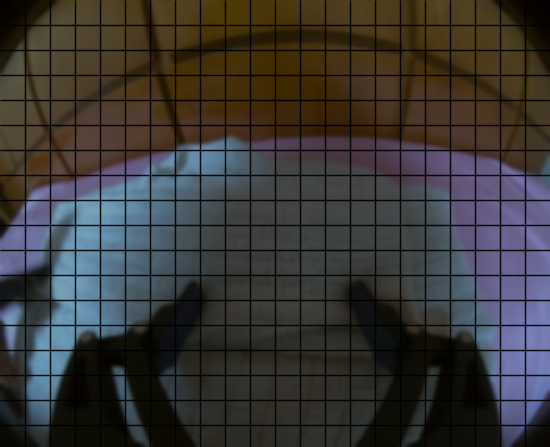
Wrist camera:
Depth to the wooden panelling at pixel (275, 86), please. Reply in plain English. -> It's about 250 mm away.
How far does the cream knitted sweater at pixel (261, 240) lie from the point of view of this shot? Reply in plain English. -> About 135 mm.
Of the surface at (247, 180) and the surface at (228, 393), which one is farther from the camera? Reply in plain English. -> The surface at (247, 180), by depth.
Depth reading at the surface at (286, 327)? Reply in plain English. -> Roughly 93 mm from the viewpoint.
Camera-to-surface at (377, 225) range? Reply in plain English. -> Estimated at 132 mm.
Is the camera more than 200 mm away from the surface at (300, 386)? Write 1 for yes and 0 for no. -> 0
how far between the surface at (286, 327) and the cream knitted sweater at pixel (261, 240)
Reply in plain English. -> My estimate is 59 mm.
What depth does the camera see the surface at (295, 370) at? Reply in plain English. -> Close to 82 mm.
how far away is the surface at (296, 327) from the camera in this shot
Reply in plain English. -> Roughly 93 mm from the viewpoint.
